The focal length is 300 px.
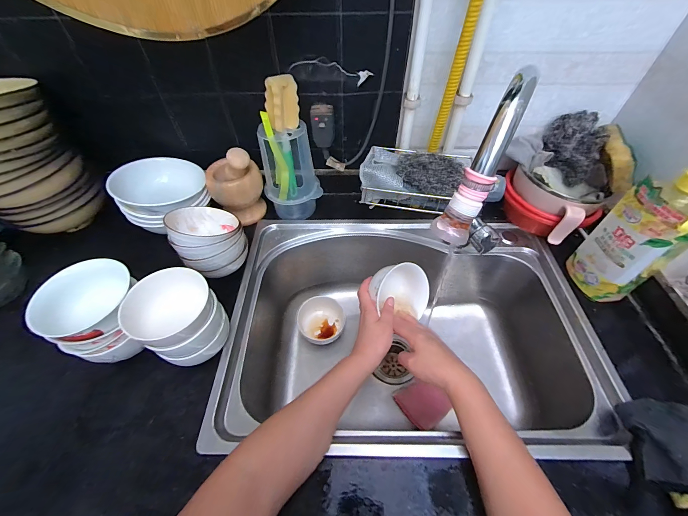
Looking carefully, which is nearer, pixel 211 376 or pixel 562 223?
pixel 211 376

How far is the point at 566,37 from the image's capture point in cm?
47.4

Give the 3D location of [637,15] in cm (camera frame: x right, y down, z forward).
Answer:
(44.8, -37.0, 45.7)

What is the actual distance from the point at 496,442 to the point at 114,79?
0.798m

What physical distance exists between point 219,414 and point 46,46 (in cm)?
61.0

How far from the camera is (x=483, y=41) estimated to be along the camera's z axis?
1.507 ft

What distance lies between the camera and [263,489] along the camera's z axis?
0.302 m

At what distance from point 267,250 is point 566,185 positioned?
597 millimetres

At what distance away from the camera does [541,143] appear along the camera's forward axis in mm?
572

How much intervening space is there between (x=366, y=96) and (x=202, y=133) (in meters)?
0.356

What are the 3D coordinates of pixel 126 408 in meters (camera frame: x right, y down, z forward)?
(-0.315, 0.217, 0.431)

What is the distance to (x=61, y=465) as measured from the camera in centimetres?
39.3

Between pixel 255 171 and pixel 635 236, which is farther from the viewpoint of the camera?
pixel 255 171

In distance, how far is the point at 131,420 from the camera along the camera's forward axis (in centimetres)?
42.0

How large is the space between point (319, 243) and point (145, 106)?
41.9 cm

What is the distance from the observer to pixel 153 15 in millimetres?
346

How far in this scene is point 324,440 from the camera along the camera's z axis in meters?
0.363

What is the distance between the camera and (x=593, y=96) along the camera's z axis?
54.2 cm

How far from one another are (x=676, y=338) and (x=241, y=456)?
624 millimetres

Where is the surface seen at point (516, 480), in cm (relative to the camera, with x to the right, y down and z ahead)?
(17.8, 23.0, 31.0)

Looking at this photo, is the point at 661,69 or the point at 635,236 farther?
the point at 661,69
